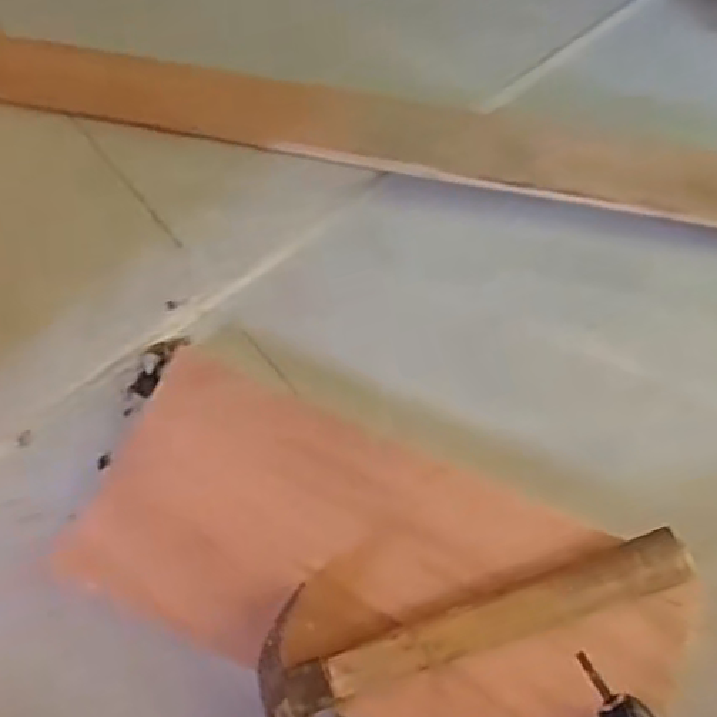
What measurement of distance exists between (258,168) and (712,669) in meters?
0.535

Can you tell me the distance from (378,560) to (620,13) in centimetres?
58.2

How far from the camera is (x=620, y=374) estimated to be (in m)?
0.731

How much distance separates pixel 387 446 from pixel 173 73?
1.321 feet

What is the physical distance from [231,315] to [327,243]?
0.103 m

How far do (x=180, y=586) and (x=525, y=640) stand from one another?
249 millimetres

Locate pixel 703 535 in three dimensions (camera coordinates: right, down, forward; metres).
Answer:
(0.257, 0.131, 0.690)

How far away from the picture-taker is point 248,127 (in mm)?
787

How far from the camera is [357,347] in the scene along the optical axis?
0.762 m

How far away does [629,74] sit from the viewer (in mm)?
835

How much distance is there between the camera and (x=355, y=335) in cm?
76.3

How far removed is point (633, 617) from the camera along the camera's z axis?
0.646m

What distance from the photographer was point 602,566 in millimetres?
647

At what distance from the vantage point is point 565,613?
2.095 feet

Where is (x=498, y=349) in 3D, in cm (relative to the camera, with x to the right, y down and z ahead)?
(11.6, -0.8, 75.5)

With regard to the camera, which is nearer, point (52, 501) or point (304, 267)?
point (52, 501)

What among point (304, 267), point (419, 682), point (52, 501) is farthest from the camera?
point (304, 267)

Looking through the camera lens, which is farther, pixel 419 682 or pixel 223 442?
pixel 223 442

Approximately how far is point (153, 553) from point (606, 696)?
33.4cm

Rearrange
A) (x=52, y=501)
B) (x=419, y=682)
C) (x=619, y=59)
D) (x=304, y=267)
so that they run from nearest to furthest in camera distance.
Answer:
1. (x=419, y=682)
2. (x=52, y=501)
3. (x=304, y=267)
4. (x=619, y=59)

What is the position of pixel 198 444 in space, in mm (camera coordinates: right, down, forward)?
(-127, 66, 713)

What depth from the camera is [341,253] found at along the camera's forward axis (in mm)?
769
